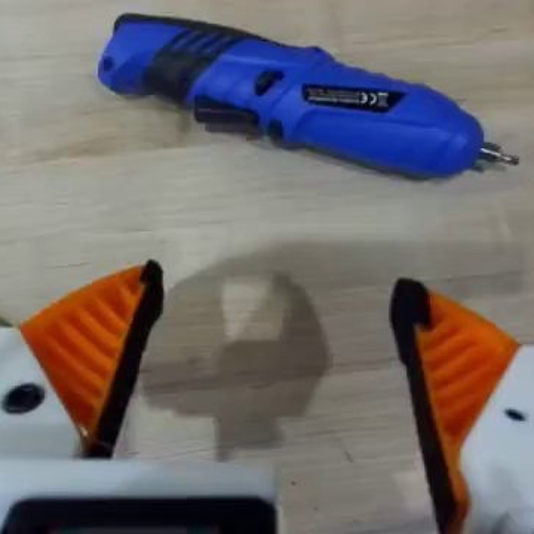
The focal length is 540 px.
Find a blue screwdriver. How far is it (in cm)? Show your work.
Position in the image: (294, 101)
Edges: (105, 50), (488, 142)
Size in pixels = √((488 - 105)² + (142 - 50)²) = 394 px
Physical size ≈ 20.4 cm
Distance from the camera = focal length × physical size / size in pixels = 540 × 20.4 / 394 = 28.0 cm
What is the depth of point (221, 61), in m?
0.278
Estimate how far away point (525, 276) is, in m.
0.305
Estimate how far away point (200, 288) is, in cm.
30.2
